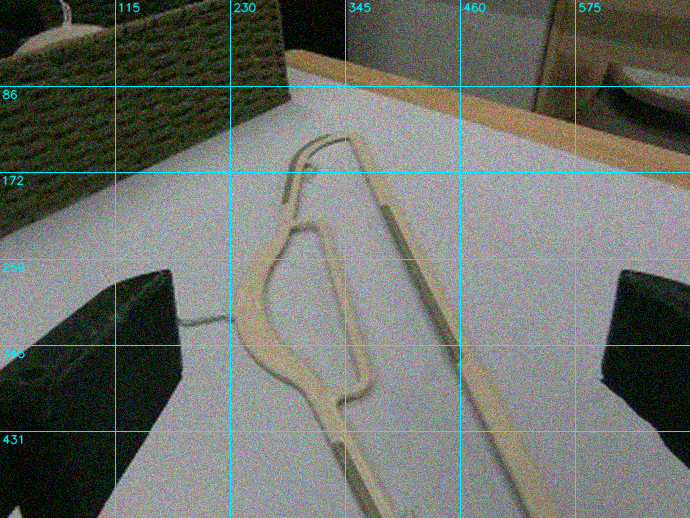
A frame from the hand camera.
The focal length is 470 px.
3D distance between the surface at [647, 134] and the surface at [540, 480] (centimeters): 174.8
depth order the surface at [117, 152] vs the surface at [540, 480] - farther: surface at [117, 152]
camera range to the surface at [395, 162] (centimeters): 41.7
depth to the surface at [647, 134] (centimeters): 158.0
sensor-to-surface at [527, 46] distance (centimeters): 137.0
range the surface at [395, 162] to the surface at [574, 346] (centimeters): 22.2
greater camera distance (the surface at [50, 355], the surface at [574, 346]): surface at [574, 346]
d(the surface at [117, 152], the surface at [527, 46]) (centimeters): 132.1
